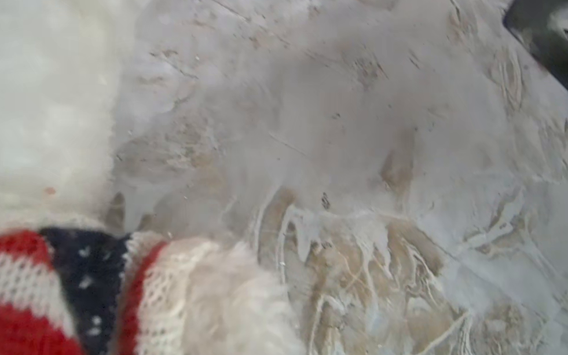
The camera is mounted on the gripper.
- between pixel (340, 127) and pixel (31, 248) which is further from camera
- pixel (340, 127)
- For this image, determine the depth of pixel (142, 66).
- approx. 211 mm
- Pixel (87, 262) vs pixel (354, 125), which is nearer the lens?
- pixel (87, 262)
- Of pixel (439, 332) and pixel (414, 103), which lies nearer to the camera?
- pixel (439, 332)
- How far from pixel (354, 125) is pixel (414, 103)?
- approx. 65 mm
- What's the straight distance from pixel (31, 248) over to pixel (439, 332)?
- approx. 236 mm
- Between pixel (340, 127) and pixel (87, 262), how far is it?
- approx. 208 mm
